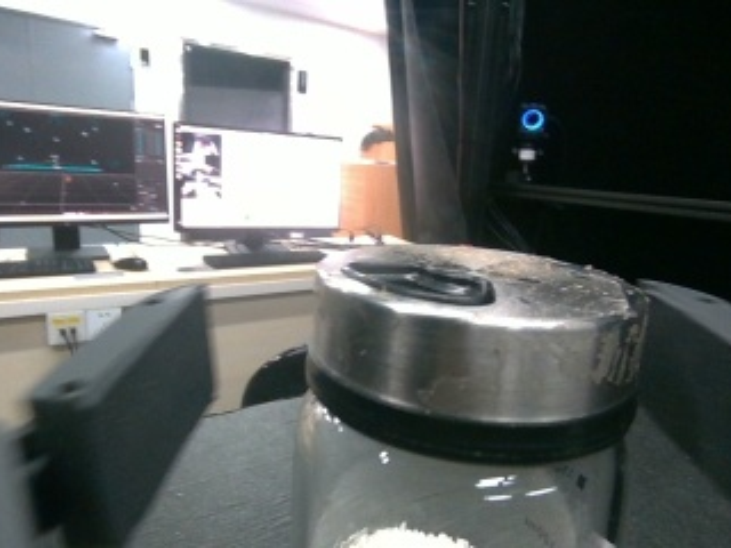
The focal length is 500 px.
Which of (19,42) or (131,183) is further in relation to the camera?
(19,42)

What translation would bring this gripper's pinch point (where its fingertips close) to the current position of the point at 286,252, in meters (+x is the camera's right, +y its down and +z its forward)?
(-0.300, -0.087, 1.723)

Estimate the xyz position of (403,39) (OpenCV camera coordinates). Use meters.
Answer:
(0.109, -0.678, 1.436)

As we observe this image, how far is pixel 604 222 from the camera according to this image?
127.6 centimetres

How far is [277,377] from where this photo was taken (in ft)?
3.307

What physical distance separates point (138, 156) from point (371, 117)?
2.101 m

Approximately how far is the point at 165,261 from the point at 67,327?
38.0 centimetres

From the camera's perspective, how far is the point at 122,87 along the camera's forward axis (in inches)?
108.54

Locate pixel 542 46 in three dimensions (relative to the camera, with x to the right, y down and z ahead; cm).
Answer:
(48.4, -62.2, 134.9)

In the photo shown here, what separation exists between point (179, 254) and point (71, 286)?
435 mm

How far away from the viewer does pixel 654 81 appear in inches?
43.72

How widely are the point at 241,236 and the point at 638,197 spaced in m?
1.275

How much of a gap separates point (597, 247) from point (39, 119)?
1.622m

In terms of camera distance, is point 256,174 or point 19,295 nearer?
point 19,295

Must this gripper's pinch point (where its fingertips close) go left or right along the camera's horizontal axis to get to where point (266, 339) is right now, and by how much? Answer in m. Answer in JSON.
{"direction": "left", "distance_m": 0.328}

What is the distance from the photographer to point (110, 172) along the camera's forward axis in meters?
1.589

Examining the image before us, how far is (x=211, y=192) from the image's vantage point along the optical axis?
1720 millimetres

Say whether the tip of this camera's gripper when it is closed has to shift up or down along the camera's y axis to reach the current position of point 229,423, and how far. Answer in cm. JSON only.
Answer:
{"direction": "down", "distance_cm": 15.3}

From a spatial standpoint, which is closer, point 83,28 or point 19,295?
point 19,295

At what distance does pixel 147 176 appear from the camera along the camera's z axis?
1.652 metres

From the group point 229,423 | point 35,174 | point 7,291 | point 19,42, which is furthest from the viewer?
point 19,42

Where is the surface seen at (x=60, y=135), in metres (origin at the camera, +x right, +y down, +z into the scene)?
(-0.914, -0.415, 1.495)

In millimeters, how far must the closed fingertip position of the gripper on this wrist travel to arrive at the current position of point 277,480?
389

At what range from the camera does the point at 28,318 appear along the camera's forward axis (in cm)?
123.5

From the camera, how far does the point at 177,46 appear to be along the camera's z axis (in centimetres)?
286.8

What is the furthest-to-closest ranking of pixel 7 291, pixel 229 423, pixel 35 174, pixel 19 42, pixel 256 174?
pixel 19 42
pixel 256 174
pixel 35 174
pixel 7 291
pixel 229 423

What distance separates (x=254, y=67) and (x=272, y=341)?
7.039ft
